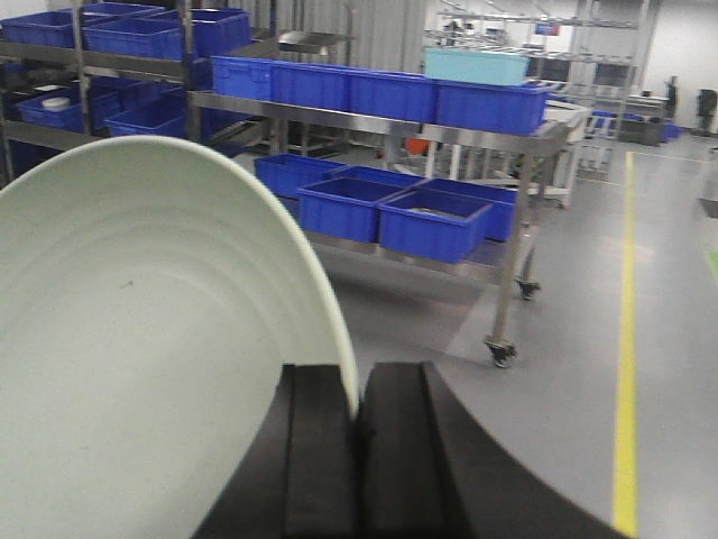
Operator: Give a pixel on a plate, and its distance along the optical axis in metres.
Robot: 147,359, 0.18 m
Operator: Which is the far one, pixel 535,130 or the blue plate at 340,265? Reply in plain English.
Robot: I don't see the blue plate anywhere in the frame.
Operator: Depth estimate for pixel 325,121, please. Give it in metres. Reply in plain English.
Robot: Estimated at 2.21 m.
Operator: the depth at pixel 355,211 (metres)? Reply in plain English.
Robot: Approximately 2.23 m.
